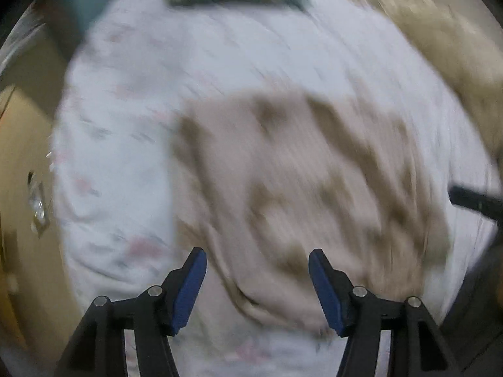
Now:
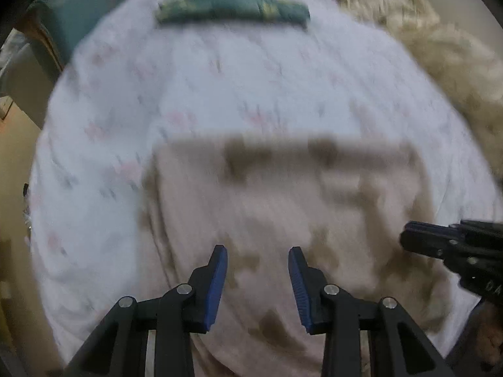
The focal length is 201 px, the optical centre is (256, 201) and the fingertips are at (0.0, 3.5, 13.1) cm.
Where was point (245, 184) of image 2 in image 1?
[272, 135]
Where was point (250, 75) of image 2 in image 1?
[258, 46]
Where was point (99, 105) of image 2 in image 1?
[121, 71]
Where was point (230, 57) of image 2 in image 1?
[238, 31]
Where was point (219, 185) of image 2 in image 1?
[250, 135]
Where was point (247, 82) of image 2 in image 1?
[257, 52]
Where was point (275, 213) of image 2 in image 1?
[297, 159]
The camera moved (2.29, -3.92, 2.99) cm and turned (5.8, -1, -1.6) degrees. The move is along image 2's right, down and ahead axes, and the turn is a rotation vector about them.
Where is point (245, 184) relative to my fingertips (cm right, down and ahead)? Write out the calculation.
Match in image 1: (272, 135)
Lens distortion: too large to triangulate
Depth ≈ 16.2 cm
Right of the camera = (x − centre x) × depth ÷ focal length = (245 − 256) × 16.2 ÷ 201 = -0.9 cm
Down from the camera = (y − centre y) × depth ÷ focal length = (184 − 201) × 16.2 ÷ 201 = -1.4 cm
From the fingertips = (right, down, depth) − fingertips = (-0.9, -1.4, 16.2) − (0.0, 3.5, 13.1) = (-0.9, -4.9, 3.1) cm
Is that point where the fingertips would close? no
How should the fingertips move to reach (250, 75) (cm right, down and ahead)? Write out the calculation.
Match in image 1: (258, 46)
Lens distortion: too large to triangulate
Depth ≈ 21.7 cm
Right of the camera ≈ -0.8 cm
Down from the camera ≈ -15.8 cm
From the fingertips = (right, down, depth) − fingertips = (-0.8, -15.8, 21.7) − (0.0, 3.5, 13.1) = (-0.8, -19.3, 8.6) cm
Is that point where the fingertips would close? no
